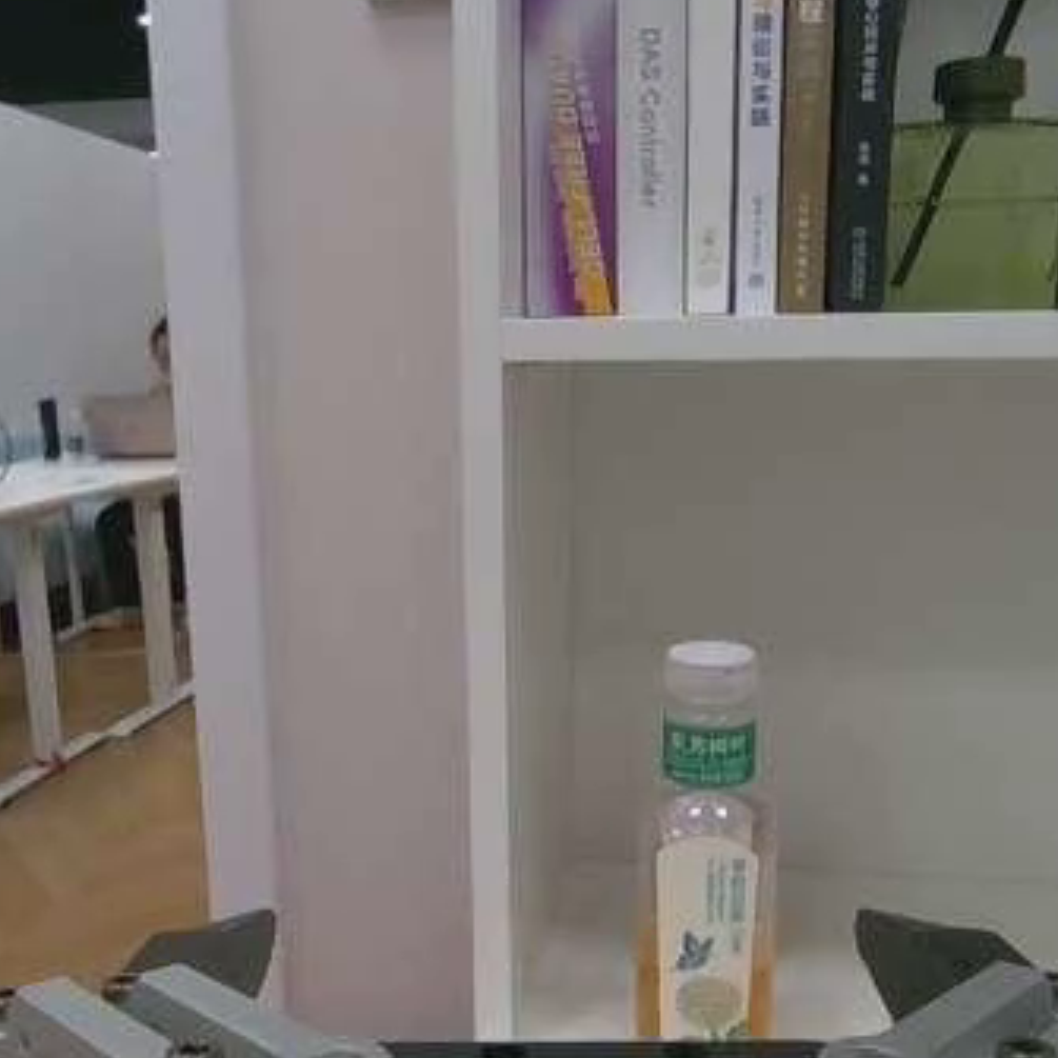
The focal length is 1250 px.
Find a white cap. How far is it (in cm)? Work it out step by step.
Pixel: (705, 671)
Edges: (664, 674), (756, 674)
Span in the image = 756 - 664 = 92 px
Physical span ≈ 3.9 cm
Distance = focal length · physical span / span in the image = 1250 · 3.9 / 92 = 53.0 cm
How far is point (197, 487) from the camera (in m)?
0.817
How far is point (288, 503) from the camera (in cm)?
81.9
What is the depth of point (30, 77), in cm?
537.8
